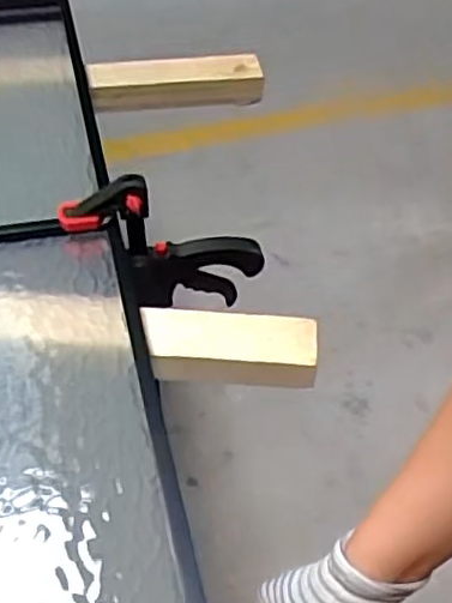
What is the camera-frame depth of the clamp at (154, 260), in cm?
74.6
